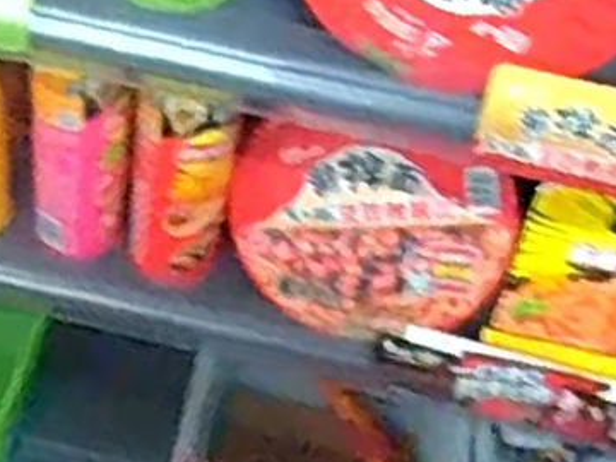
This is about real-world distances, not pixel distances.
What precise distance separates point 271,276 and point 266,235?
0.099ft

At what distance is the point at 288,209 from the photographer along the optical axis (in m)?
0.785

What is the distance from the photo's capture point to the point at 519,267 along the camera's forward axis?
2.543 feet

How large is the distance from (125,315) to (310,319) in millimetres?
133

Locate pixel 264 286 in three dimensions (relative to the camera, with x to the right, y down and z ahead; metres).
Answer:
(-0.032, 0.039, 0.805)

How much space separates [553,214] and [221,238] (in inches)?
8.55

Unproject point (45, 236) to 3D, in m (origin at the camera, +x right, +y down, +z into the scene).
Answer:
(-0.188, 0.005, 0.796)

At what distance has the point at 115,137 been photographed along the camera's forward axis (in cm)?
72.3

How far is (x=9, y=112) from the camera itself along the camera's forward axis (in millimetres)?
719

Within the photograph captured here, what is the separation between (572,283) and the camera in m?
0.777

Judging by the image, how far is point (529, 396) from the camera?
31.82 inches

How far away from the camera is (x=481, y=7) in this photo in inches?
22.29

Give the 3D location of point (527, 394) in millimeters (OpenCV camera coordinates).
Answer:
(147, 110, 808)

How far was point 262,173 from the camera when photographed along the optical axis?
78.2 cm

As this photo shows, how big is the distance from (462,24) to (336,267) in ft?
0.857

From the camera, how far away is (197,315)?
0.815m
